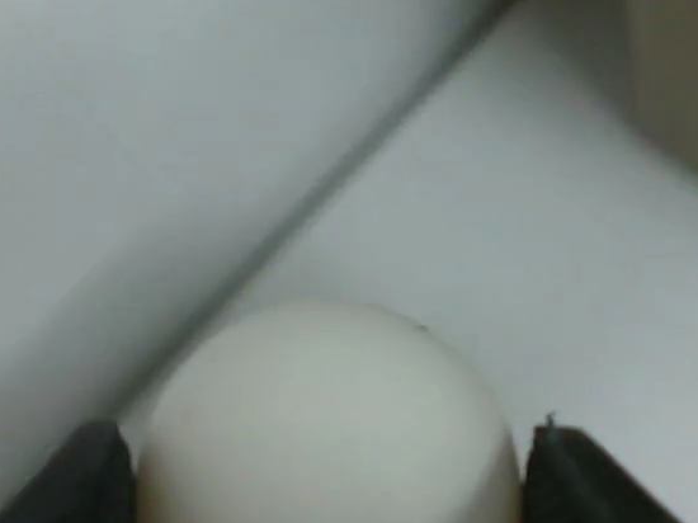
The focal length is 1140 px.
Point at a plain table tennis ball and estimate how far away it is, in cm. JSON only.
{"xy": [330, 467], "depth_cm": 10.3}
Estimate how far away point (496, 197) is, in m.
0.203
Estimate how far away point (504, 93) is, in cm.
21.5
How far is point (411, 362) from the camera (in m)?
0.111
